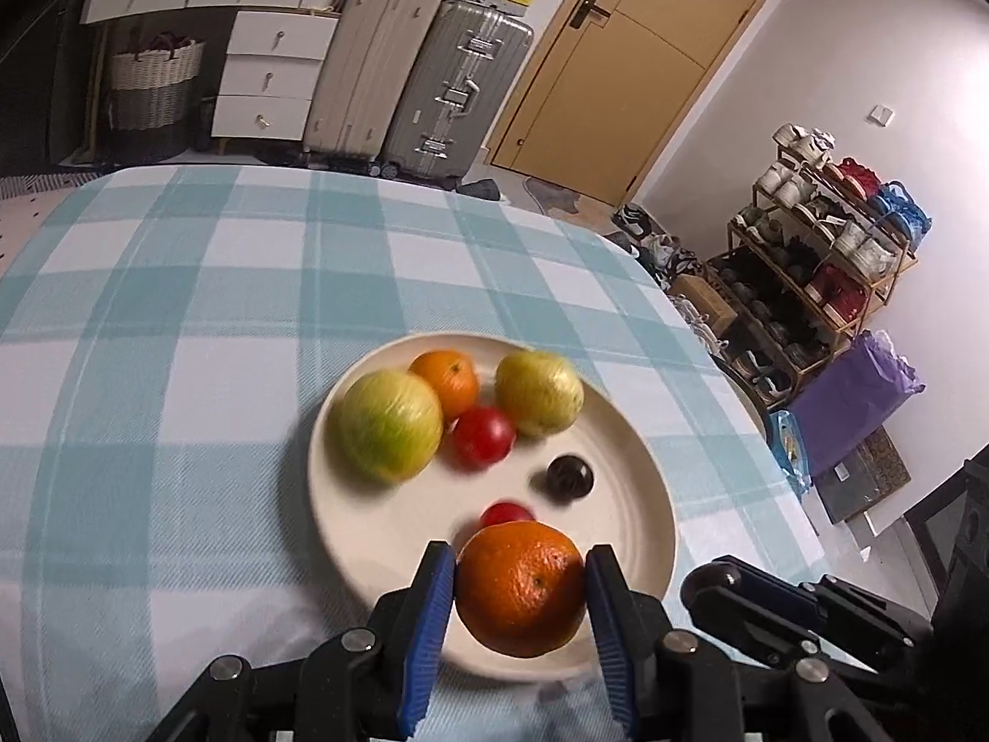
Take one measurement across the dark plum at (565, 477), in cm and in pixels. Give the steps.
Real size ≈ 2.7 cm
Edges: (547, 468), (591, 490)
Size in pixels = sqrt((591 - 547)^2 + (490 - 468)^2) = 49 px
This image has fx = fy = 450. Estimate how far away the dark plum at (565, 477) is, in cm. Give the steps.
Depth = focal length * real size / size in pixels = 450 * 2.7 / 49 = 24.8 cm
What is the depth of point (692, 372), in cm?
43.4
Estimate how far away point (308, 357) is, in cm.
23.9
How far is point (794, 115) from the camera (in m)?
1.43
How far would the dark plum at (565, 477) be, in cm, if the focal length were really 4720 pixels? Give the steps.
Depth = focal length * real size / size in pixels = 4720 * 2.7 / 49 = 260.1 cm
